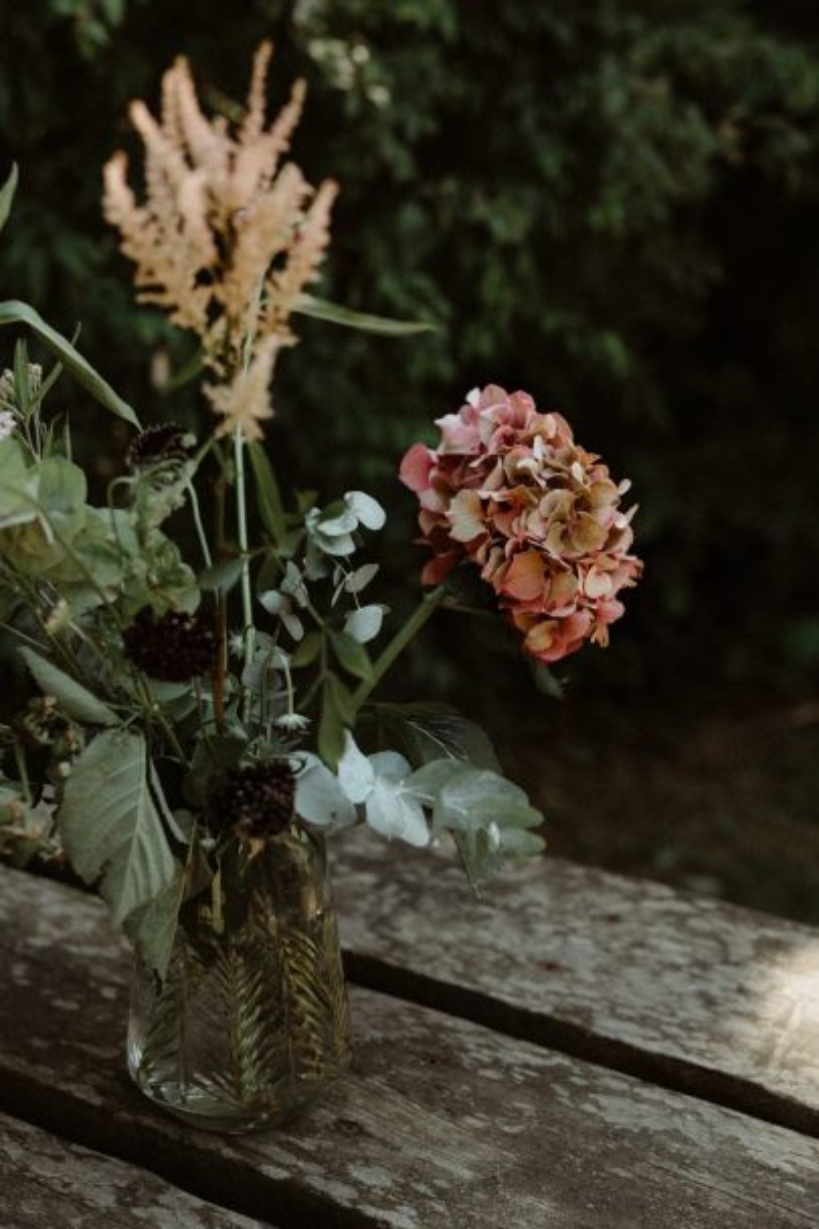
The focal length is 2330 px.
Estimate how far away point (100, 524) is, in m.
1.037
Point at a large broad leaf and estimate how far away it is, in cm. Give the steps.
Position in the image: (116, 823)
Edges: (100, 734), (132, 912)
Size in the image = √((132 − 100)² + (912 − 734)²) = 181 px
Actual size ≈ 8.1 cm
Distance from the camera = focal length × actual size / size in the image = 2330 × 8.1 / 181 = 104.3 cm
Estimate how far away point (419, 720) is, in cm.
114.3
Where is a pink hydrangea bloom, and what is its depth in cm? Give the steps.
Position in the image: (526, 518)
Edges: (453, 415), (607, 641)
Size in the image = √((607 − 453)² + (641 − 415)²) = 273 px
Actual size ≈ 12.4 cm
Distance from the camera = focal length × actual size / size in the image = 2330 × 12.4 / 273 = 105.8 cm
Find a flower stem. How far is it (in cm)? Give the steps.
Position in the image: (245, 558)
Edges: (237, 427), (249, 718)
Size in the image = √((249 − 237)² + (718 − 427)²) = 291 px
Actual size ≈ 13.7 cm
Distance from the camera = focal length × actual size / size in the image = 2330 × 13.7 / 291 = 109.7 cm
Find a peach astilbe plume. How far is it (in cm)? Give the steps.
Position in the image: (225, 233)
Edges: (180, 59), (253, 435)
Size in the image = √((253 − 180)² + (435 − 59)²) = 383 px
Actual size ≈ 15.3 cm
Distance from the camera = focal length × actual size / size in the image = 2330 × 15.3 / 383 = 93.1 cm
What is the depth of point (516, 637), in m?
1.093
